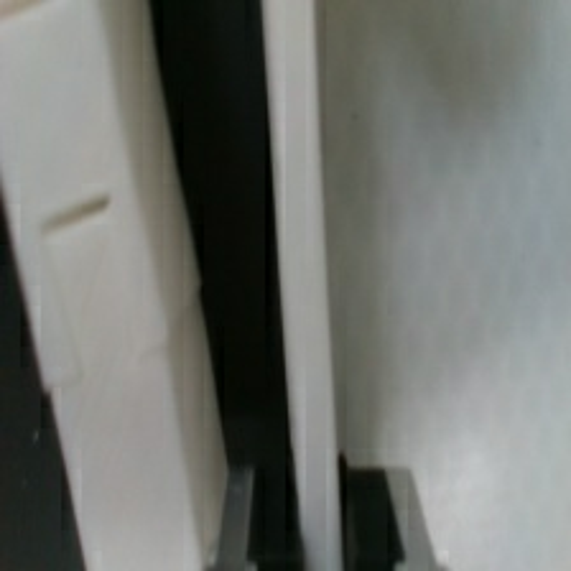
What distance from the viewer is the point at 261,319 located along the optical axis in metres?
0.100

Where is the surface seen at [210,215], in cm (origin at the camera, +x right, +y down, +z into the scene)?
(-1.9, -0.9, 9.7)

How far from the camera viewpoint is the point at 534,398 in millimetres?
104

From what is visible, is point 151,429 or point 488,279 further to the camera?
point 488,279

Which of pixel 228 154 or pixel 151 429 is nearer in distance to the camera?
pixel 151 429

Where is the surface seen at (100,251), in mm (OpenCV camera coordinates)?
(-32, -3, 68)

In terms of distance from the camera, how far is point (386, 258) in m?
0.079

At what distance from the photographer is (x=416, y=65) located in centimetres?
9.1

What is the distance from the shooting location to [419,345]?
83 millimetres

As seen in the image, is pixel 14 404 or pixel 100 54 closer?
pixel 100 54

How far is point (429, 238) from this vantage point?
9.2 cm

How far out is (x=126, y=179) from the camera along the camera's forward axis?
6.7cm

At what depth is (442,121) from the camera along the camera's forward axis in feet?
0.316

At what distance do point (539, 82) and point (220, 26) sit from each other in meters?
0.075

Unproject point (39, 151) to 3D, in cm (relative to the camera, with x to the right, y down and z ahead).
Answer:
(-4.1, -1.2, 6.6)

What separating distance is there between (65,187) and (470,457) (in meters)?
0.095

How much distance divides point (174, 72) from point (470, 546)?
0.094 meters

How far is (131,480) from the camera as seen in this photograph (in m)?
0.073

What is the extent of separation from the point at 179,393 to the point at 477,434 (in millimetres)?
76

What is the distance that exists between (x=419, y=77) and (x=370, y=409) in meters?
0.044
